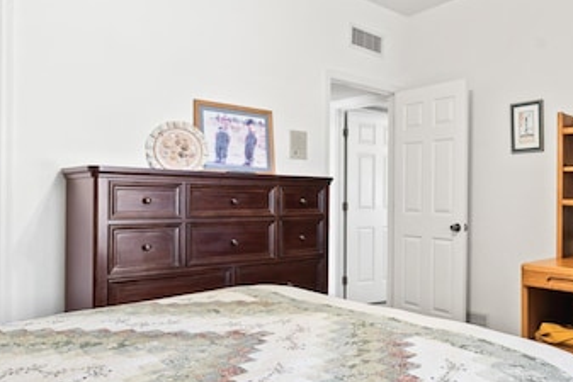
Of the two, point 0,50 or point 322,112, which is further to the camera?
point 322,112

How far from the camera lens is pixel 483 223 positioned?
11.9 ft

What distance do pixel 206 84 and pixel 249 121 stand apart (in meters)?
0.36

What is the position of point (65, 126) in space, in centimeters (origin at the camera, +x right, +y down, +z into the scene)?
(-109, -33, 283)

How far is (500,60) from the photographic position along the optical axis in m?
3.57

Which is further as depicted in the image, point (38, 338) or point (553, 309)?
point (553, 309)

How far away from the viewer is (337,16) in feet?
12.8

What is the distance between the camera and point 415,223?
406 centimetres

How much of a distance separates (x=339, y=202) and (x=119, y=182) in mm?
3213

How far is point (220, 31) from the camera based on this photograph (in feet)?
11.0

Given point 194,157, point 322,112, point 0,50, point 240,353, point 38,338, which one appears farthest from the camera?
point 322,112

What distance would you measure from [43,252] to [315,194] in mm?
1472

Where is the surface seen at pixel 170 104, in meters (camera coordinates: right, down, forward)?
(-0.65, -0.51, 3.15)

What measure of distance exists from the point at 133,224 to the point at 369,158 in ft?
11.7

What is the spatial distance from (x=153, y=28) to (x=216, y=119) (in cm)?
62

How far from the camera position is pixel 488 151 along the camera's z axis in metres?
3.63

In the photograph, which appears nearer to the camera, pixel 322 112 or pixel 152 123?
pixel 152 123

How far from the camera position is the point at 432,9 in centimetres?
411

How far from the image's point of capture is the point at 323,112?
3.77 m

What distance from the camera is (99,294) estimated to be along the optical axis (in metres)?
2.47

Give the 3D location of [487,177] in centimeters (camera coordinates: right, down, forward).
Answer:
(154, -11, 363)

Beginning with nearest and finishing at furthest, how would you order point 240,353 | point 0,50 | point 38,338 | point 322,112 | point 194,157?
1. point 240,353
2. point 38,338
3. point 0,50
4. point 194,157
5. point 322,112

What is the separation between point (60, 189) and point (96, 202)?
0.42 meters
